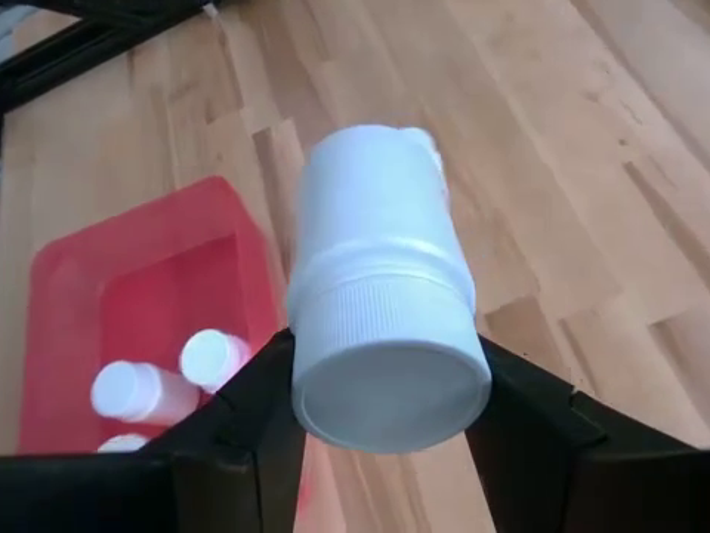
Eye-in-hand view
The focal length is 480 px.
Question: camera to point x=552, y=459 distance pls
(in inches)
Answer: 2.5 inches

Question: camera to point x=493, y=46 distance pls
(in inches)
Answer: 16.7 inches

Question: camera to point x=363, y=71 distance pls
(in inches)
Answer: 18.0 inches

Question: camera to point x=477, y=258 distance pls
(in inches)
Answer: 13.9 inches

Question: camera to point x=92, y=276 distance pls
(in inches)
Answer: 16.8 inches

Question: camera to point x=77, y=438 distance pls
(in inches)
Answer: 14.3 inches

